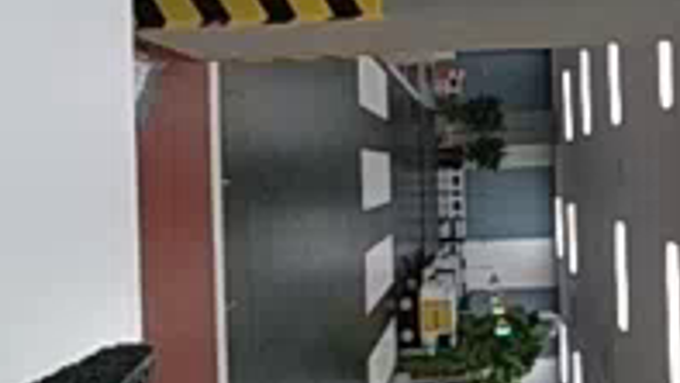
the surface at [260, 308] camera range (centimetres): 374.5
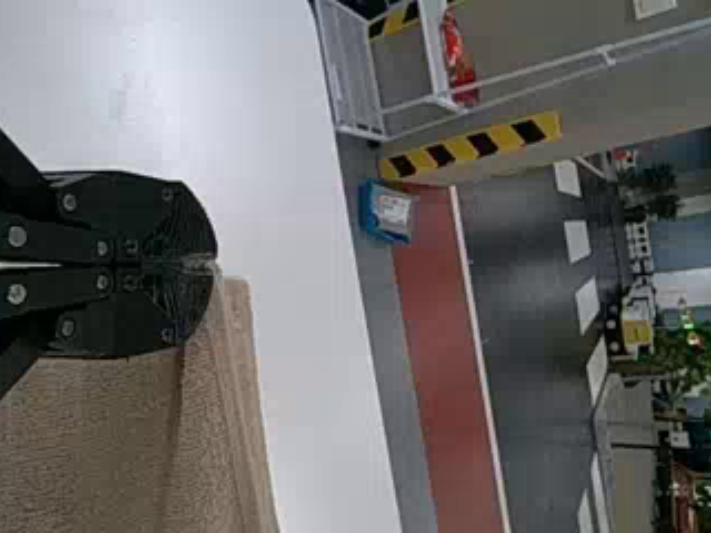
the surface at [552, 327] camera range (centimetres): 479.3
